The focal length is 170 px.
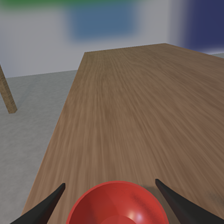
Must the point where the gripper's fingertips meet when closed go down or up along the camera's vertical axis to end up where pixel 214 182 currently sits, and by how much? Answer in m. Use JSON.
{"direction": "down", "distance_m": 0.033}

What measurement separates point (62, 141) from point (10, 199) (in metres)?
1.122

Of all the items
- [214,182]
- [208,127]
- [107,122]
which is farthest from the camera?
[107,122]

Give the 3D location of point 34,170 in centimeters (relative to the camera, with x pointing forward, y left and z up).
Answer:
(134.0, 61.0, -46.2)

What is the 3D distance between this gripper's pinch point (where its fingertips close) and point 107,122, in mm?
240

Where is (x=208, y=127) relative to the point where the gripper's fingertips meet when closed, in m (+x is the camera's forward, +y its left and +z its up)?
(0.191, -0.182, 0.027)

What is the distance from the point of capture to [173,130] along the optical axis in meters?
0.326

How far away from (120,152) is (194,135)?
135mm

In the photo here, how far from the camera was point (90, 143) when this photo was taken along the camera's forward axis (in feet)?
1.017

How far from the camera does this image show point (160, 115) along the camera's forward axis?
38.0 cm

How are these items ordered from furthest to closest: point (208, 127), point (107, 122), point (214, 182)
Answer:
1. point (107, 122)
2. point (208, 127)
3. point (214, 182)

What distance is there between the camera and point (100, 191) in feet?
0.625

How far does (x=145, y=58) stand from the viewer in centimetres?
93.9

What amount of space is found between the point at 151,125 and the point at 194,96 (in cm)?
18.1

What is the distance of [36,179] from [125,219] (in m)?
0.141

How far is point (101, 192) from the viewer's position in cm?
19.1

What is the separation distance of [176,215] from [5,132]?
2.189 meters

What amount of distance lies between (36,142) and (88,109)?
1.448 meters

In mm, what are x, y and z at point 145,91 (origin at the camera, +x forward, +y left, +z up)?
(514, -99, 62)

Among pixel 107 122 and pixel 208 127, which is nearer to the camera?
pixel 208 127

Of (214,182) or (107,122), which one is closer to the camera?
(214,182)

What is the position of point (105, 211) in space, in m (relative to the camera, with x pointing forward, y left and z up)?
(0.188, 0.008, -0.109)

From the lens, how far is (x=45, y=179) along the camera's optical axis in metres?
0.245

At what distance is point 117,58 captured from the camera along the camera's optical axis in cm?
100.2

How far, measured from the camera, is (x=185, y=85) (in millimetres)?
528
